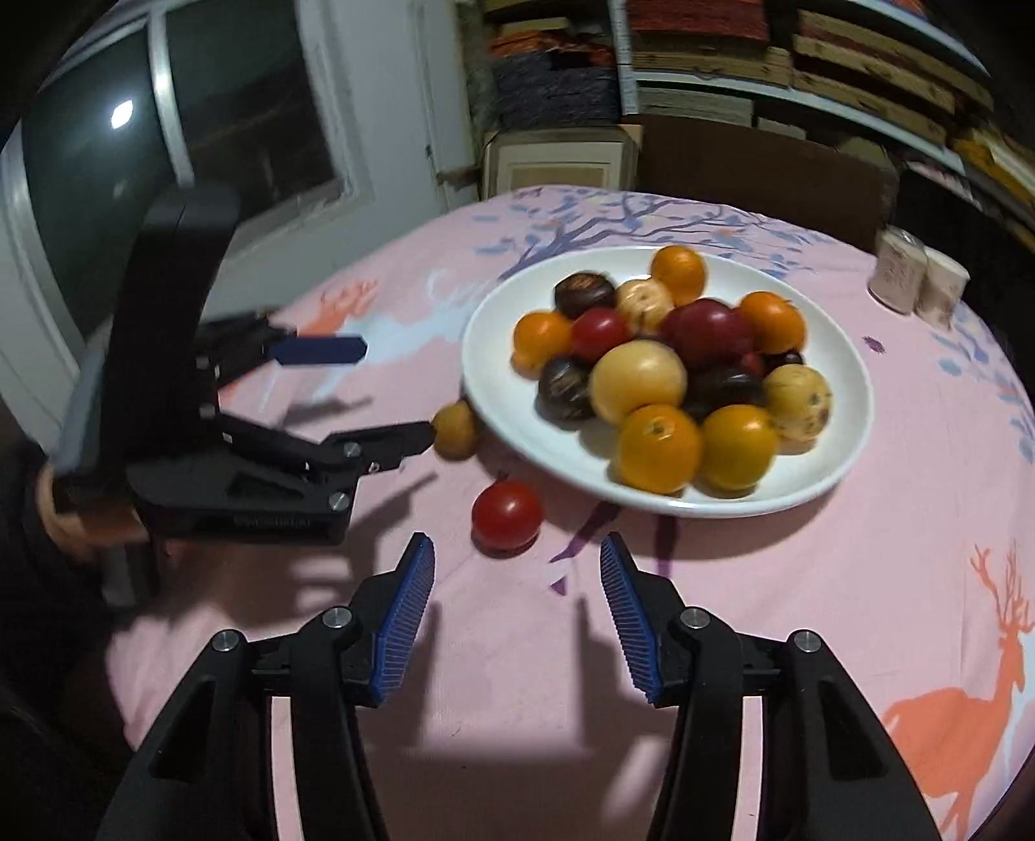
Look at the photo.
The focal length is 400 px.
### If the small yellow fruit at x=454, y=422 and the small yellowish-brown round fruit at x=641, y=372 swapped places, which way would the small yellowish-brown round fruit at x=641, y=372 have to move across the image, right or left?
left

### If pixel rows were numbered from the bottom of the photo upward, which of the small yellowish-brown round fruit at x=641, y=372 or the red tomato at x=508, y=509 would sit on a lower-numbered row?
the red tomato

